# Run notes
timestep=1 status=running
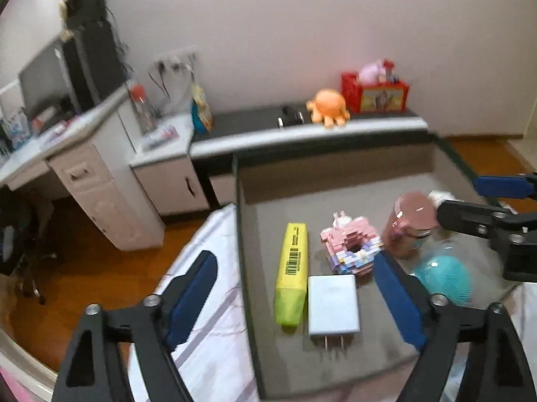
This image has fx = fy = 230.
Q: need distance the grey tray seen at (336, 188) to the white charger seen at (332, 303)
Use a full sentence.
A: Measured point to point, the grey tray seen at (336, 188) and the white charger seen at (332, 303) are 5.9 inches apart.
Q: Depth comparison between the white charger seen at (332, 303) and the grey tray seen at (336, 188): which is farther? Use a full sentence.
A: Of the white charger seen at (332, 303) and the grey tray seen at (336, 188), the one with the larger depth is the grey tray.
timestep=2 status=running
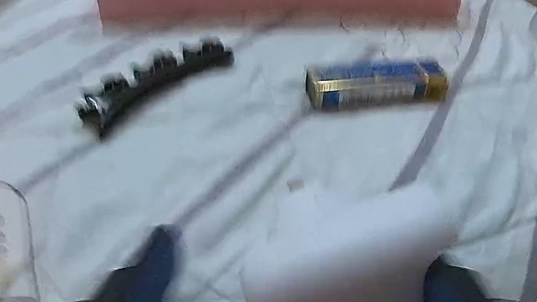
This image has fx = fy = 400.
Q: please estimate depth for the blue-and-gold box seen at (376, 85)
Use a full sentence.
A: The z-distance from the camera to the blue-and-gold box seen at (376, 85) is 8.1 inches.
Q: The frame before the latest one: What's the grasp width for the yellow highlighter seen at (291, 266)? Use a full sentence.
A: For the yellow highlighter seen at (291, 266), the width is 1.0 inches.
